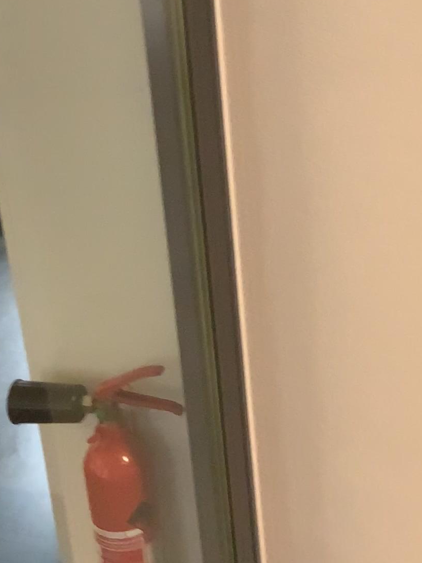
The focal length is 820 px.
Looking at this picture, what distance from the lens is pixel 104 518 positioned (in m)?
1.32

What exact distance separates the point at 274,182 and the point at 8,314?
148 cm

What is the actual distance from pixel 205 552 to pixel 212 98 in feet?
2.26

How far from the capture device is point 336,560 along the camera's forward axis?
4.32 feet

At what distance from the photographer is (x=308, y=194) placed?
111 centimetres

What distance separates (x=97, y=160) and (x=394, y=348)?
50 centimetres

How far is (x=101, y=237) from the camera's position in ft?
3.99

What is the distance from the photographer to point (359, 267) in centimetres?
113

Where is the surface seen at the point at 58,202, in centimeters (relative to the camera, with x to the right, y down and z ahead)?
(-23, -12, 122)

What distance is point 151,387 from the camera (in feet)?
4.22

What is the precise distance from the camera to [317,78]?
1.05 meters

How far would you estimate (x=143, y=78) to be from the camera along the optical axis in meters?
1.11

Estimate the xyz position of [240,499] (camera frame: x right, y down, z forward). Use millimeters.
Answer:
(45, 342, 1313)

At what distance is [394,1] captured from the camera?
0.99 metres

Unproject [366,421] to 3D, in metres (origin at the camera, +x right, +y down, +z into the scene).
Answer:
(0.22, 0.20, 1.21)
